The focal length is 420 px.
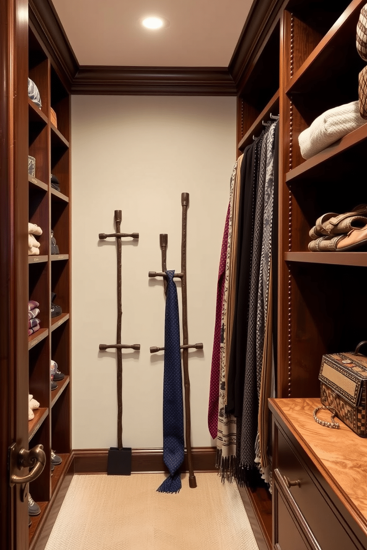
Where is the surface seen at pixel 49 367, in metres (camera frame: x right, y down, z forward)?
(-0.65, 0.45, 2.04)

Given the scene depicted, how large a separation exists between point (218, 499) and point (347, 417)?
4.53 ft

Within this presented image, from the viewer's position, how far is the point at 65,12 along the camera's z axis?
72.2 inches

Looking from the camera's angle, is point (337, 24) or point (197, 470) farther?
point (197, 470)

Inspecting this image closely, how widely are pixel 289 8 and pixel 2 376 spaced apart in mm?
1533

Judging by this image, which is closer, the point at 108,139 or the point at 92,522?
the point at 92,522

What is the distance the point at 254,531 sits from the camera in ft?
6.54

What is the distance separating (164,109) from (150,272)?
101cm

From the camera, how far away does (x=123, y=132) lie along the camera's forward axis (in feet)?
8.32

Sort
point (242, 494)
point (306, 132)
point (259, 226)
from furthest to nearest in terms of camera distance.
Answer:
point (242, 494) → point (259, 226) → point (306, 132)

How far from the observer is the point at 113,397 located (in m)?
2.59

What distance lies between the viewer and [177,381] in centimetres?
247

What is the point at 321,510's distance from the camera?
40.5 inches

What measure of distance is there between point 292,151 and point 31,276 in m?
1.36

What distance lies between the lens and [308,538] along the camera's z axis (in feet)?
3.64

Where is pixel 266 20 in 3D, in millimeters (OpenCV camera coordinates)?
(348, -1067, 1728)

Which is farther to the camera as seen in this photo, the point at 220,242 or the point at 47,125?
the point at 220,242

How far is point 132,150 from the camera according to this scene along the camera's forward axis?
254 cm

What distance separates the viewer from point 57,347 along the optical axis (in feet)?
8.19

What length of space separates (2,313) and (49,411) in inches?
57.6

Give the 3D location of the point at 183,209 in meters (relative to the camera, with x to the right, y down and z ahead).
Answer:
(0.00, -0.40, 2.53)

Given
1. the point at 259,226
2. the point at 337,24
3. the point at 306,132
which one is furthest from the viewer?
the point at 259,226

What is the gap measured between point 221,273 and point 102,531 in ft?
4.65
